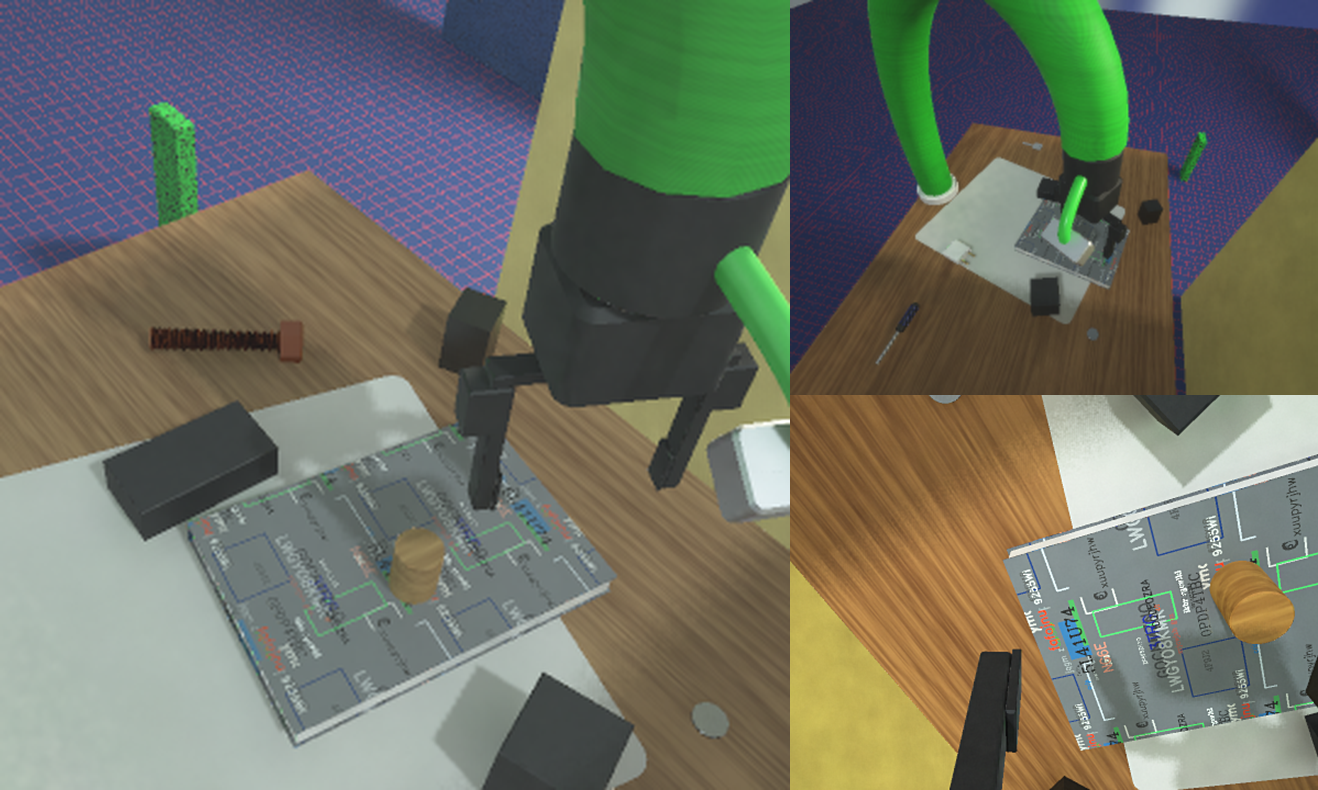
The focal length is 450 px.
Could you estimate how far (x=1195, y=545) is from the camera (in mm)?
217

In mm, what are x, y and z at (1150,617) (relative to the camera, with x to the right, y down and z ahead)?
(50, 13, 236)

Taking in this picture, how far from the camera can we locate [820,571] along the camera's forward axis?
0.250 m

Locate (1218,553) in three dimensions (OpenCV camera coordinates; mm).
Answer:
(78, -19, 219)

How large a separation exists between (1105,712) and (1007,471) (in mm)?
149

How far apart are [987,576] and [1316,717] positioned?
0.212 m

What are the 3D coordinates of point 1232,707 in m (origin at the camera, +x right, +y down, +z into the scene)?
(0.101, 0.065, 0.261)

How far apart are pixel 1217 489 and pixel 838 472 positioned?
188 mm

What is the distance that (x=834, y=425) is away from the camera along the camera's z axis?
213 millimetres

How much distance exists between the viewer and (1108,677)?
256 millimetres

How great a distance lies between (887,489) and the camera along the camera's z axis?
0.226m

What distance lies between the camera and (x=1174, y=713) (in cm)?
26.5

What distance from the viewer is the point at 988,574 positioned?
0.246 m

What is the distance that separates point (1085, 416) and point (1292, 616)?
126 millimetres

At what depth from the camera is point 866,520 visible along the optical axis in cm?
23.5

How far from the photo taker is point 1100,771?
1.025 ft
